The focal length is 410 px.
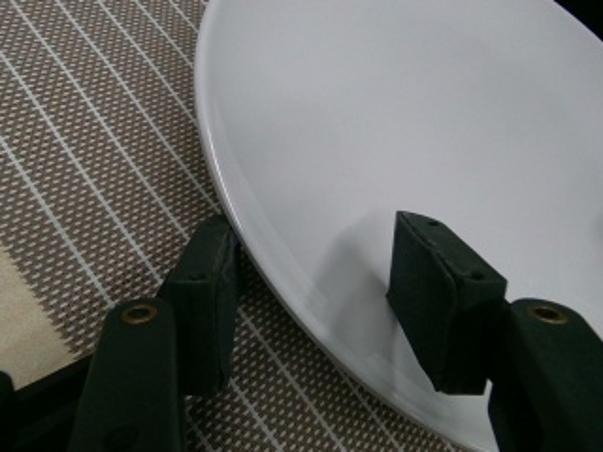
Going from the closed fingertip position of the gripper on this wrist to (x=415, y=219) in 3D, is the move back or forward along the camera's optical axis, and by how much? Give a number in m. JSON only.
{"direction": "back", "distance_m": 0.022}

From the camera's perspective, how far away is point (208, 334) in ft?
0.234

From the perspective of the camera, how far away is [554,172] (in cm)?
17.1

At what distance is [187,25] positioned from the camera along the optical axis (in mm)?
151

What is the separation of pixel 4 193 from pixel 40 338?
0.127 feet

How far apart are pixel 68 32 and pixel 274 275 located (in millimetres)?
110

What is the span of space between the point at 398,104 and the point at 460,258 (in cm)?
8.6

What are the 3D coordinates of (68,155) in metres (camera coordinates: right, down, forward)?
(-0.065, -0.020, 0.110)

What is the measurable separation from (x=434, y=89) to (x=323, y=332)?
0.388 feet

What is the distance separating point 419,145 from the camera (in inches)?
5.61

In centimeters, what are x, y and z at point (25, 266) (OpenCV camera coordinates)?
(-6.6, 1.0, 9.4)

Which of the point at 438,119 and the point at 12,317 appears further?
the point at 438,119

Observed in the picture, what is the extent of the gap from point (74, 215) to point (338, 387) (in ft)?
0.274

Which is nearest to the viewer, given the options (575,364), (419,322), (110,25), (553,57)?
(575,364)

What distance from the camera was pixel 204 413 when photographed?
0.095 metres

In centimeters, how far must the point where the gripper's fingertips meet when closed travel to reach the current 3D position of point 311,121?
3.8

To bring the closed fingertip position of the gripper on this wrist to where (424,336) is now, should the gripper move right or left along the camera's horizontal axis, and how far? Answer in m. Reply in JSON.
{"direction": "right", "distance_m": 0.019}

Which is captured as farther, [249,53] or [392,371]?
[249,53]

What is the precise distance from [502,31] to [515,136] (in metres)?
0.055

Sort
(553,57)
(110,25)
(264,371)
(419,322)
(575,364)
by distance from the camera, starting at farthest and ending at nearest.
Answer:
(553,57), (110,25), (264,371), (419,322), (575,364)

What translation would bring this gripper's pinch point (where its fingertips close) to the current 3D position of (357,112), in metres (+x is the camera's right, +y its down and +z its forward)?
(0.013, -0.044, 0.018)

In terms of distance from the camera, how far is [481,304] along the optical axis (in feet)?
0.231

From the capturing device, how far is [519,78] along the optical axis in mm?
185

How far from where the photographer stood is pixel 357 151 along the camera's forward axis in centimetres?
12.3

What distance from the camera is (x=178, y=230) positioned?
0.113 metres

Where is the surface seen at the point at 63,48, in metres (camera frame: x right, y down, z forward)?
(-0.075, -0.056, 0.125)

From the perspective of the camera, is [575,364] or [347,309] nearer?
[575,364]
